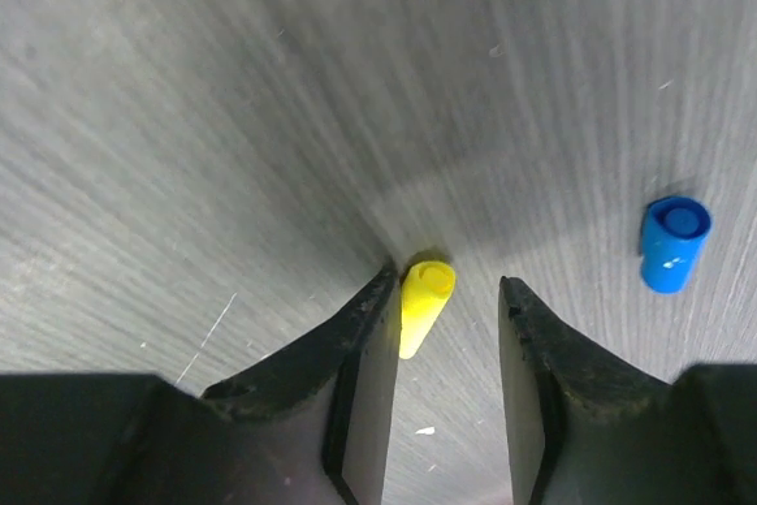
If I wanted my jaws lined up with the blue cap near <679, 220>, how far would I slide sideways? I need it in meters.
Right: 0.064 meters.

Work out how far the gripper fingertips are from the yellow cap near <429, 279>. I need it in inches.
0.3 inches.

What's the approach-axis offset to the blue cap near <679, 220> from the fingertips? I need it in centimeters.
1.5 centimeters.

